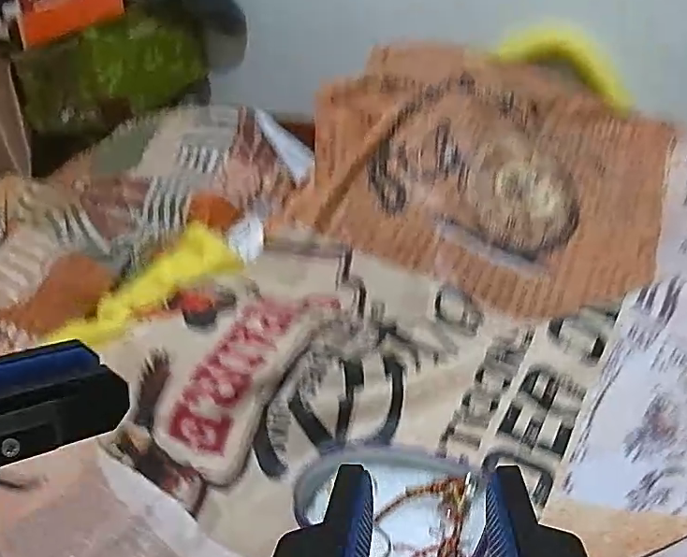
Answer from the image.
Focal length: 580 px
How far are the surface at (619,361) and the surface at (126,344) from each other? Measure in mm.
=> 334 mm.
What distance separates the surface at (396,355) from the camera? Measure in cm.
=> 37.8 cm.
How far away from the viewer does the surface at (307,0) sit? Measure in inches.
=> 56.8 in.
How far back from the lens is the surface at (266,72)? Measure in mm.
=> 1646 mm.
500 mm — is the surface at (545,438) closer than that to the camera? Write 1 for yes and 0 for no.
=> 1
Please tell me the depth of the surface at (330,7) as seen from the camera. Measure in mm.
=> 1426 mm.
